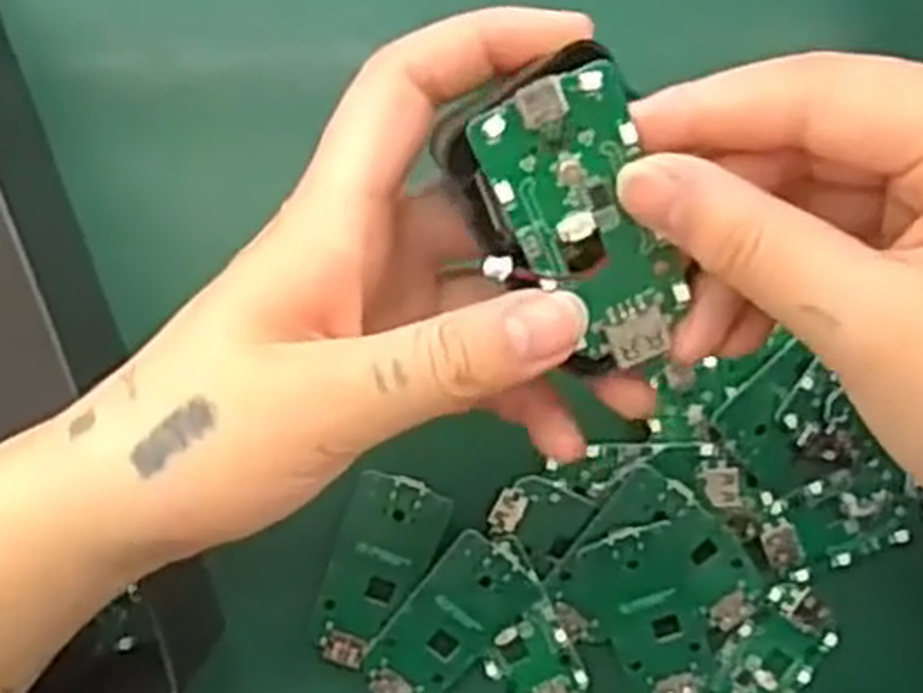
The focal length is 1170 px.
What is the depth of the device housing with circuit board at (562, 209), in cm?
25.4
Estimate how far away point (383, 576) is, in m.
0.385
